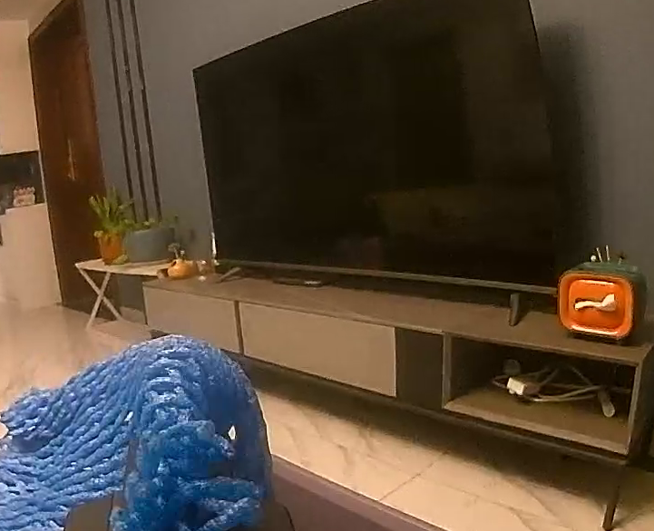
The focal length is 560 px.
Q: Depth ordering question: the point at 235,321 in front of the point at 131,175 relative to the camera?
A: Yes.
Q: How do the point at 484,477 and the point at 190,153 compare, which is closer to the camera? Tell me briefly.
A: The point at 484,477, it seems.
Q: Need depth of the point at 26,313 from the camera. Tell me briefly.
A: Roughly 3.77 metres.
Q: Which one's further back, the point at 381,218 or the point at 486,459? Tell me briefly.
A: The point at 381,218 is further away.
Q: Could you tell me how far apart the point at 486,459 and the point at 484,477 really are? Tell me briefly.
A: Around 0.09 metres.
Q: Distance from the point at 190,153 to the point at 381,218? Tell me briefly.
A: Roughly 1.28 metres in a straight line.
